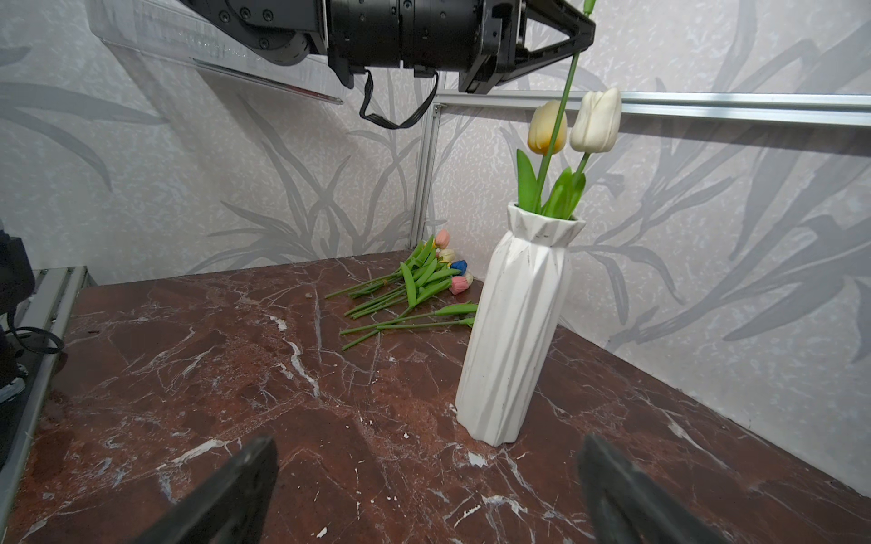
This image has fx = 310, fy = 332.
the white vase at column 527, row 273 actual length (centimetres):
24
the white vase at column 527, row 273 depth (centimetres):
28
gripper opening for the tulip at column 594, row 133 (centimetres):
3
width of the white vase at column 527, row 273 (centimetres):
8
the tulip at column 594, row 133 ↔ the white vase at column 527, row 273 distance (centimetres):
12
